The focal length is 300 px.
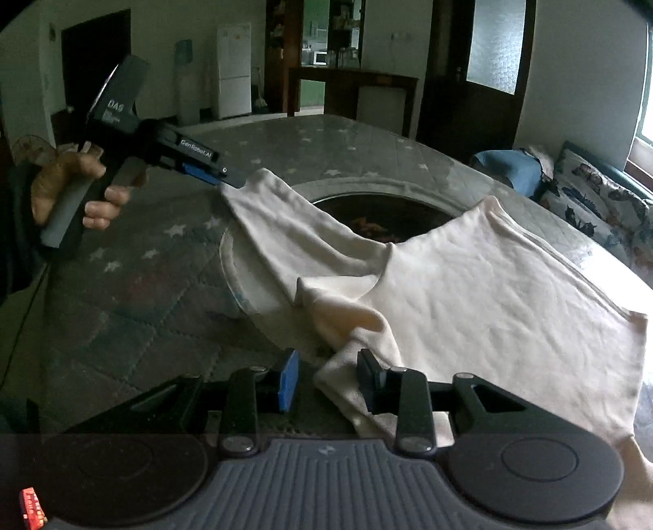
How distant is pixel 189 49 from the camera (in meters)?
2.812

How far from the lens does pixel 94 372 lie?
0.160 meters

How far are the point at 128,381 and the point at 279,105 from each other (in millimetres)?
4507

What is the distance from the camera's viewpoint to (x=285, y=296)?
230mm

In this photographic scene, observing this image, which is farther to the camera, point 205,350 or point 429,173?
point 429,173

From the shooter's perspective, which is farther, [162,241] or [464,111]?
[464,111]

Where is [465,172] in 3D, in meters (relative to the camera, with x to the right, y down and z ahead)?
(0.254, -0.205, 0.490)

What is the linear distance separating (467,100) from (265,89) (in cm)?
322.2

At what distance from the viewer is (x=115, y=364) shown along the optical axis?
0.168m

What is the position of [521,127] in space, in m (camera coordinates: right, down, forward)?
(1.254, -1.010, 1.467)

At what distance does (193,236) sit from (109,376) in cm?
16.9

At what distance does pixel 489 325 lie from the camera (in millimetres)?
212

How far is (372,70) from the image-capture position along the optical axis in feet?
7.269

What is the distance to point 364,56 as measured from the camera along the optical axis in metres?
2.251

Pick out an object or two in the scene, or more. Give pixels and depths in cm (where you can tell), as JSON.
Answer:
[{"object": "dark wooden desk", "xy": [350, 89]}, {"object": "white fridge", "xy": [233, 69], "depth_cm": 306.0}, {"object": "cream garment", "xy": [469, 294], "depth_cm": 24.1}]

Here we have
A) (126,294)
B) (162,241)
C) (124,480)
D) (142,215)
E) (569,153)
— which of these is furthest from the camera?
(569,153)

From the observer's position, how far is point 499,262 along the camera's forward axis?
0.921ft

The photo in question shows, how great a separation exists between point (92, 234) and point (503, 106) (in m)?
2.396
